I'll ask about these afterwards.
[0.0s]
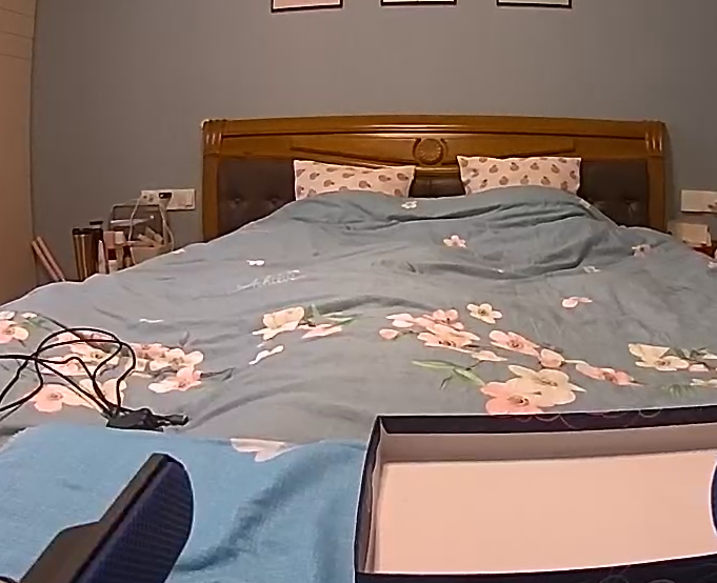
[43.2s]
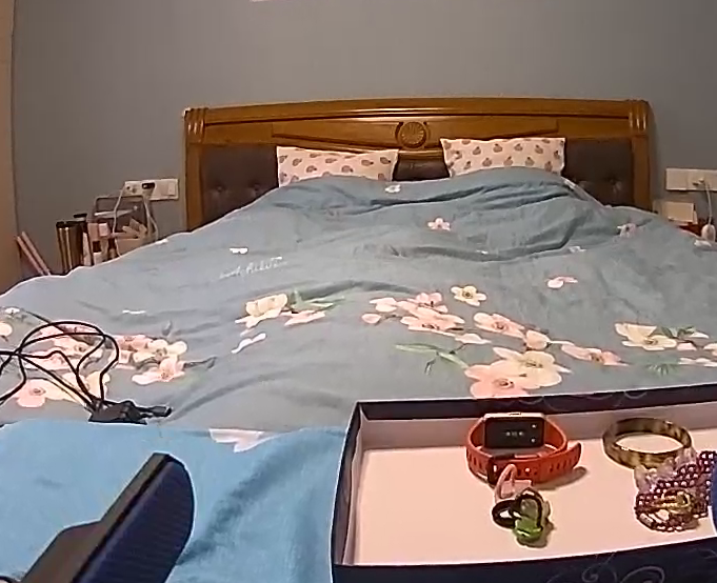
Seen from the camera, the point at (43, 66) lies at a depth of 256 cm.
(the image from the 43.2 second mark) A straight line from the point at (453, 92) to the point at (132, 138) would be 134 cm long.
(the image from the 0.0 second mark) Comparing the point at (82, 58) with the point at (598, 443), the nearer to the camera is the point at (598, 443).
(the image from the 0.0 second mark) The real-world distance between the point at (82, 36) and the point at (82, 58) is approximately 10 cm.
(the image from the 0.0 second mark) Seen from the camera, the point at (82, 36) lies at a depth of 258 cm.
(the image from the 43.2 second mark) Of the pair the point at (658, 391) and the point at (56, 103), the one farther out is the point at (56, 103).
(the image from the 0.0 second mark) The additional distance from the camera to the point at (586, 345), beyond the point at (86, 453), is 55 cm.
